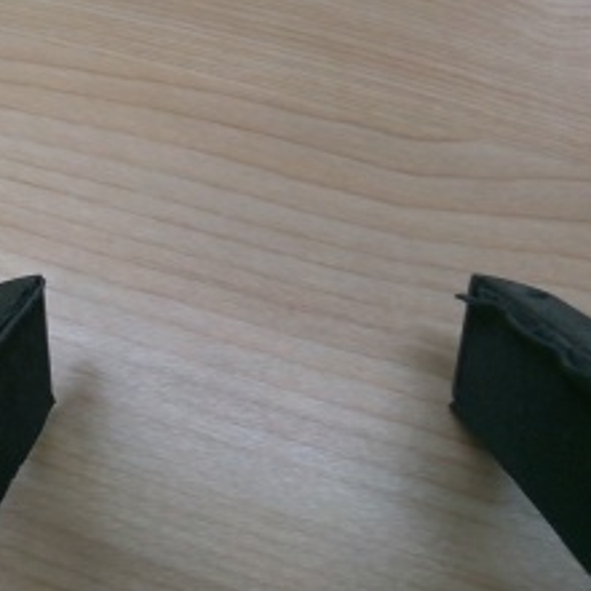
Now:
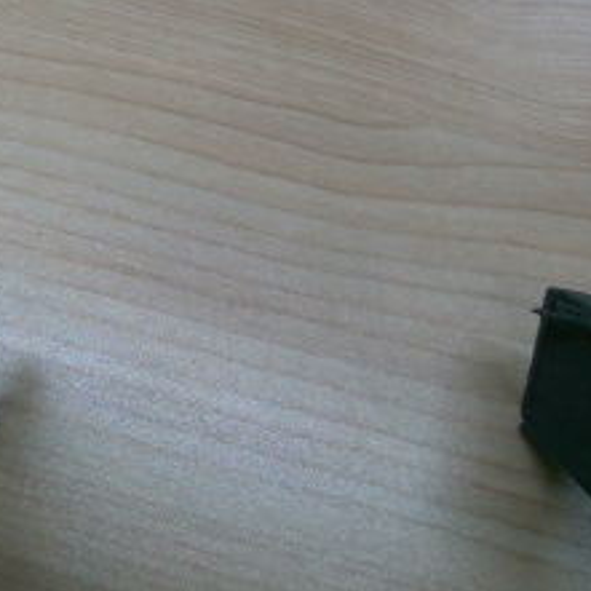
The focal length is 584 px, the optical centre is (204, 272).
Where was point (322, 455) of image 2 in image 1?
[379, 454]
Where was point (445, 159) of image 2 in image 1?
[497, 172]
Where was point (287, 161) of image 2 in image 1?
[343, 174]
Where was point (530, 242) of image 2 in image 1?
[582, 253]
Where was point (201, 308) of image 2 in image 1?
[263, 313]
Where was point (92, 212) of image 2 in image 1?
[159, 221]
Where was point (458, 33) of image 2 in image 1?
[510, 49]
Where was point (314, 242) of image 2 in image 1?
[370, 251]
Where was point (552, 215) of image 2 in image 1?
out of view
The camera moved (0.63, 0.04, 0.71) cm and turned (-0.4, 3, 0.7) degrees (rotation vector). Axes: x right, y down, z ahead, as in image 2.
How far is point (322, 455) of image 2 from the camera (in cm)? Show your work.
Same point in image 1: (379, 454)
Lens distortion: small
Corrected for the turn = (379, 454) rotated by (0.4, -3, -0.7) degrees = (348, 445)
Shift in x = 348 - 322 = 26 px
Pixels from centre = 348 - 204 = 144 px
Depth = (focal length · move right - pixels from centre · move ahead) / shift = (584 · 0.63 - 144 · 0.71) / 26 = (367.92 - 102.24) / 26 = 265.68 / 26 = 10.2 cm
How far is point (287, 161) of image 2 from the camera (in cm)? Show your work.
Same point in image 1: (343, 174)
Lens distortion: small
Corrected for the turn = (343, 174) rotated by (0.4, -3, -0.7) degrees = (310, 169)
Shift in x = 310 - 287 = 23 px
Pixels from centre = 310 - 204 = 106 px
Depth = (focal length · move right - pixels from centre · move ahead) / shift = (584 · 0.63 - 106 · 0.71) / 23 = (367.92 - 75.26) / 23 = 292.66 / 23 = 12.7 cm
